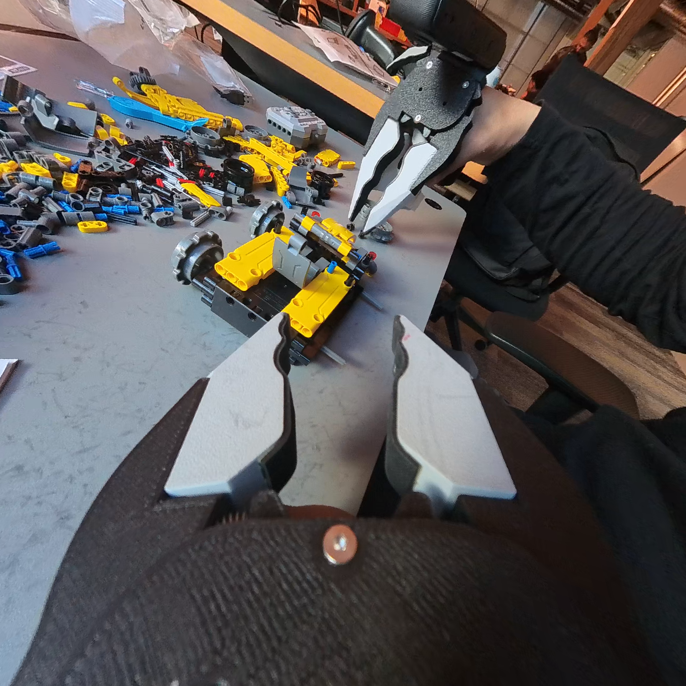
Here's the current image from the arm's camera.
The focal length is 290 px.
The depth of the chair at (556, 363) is 0.38 m.
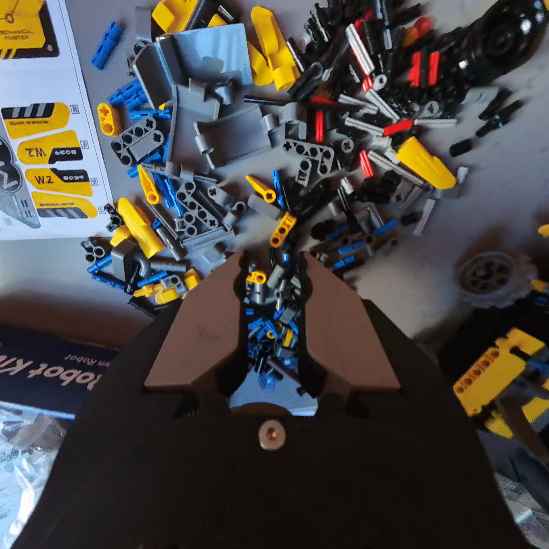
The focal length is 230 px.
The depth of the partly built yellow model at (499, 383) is 0.15 m.
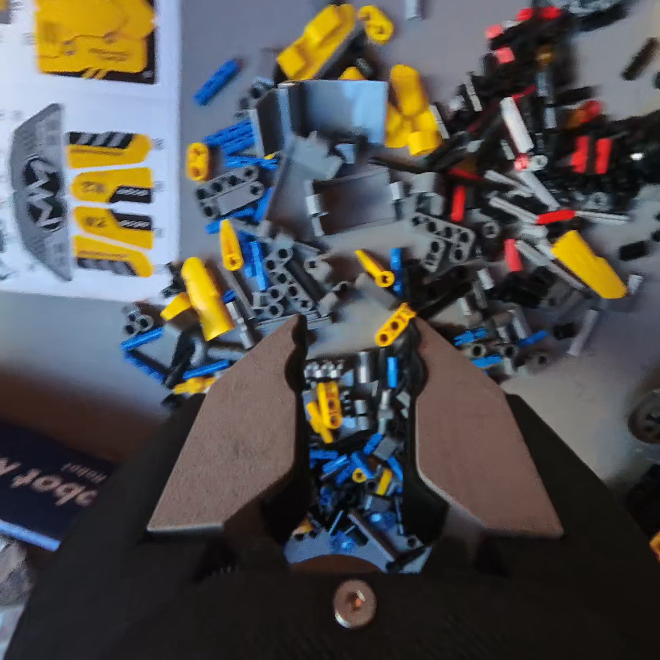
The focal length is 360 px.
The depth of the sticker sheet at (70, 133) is 0.19 m.
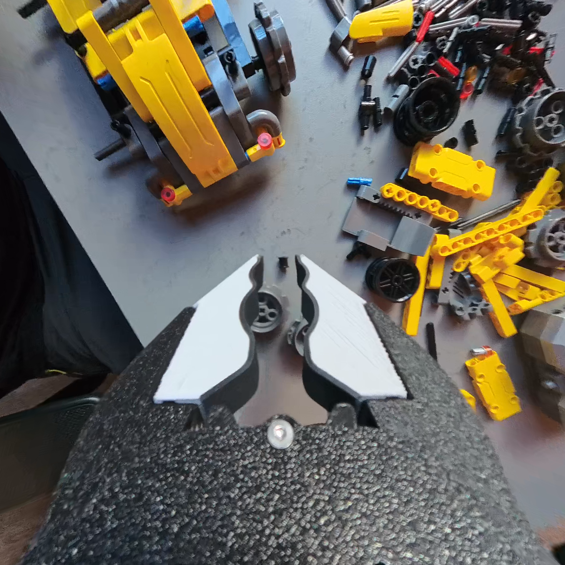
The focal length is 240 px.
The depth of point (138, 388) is 0.06 m.
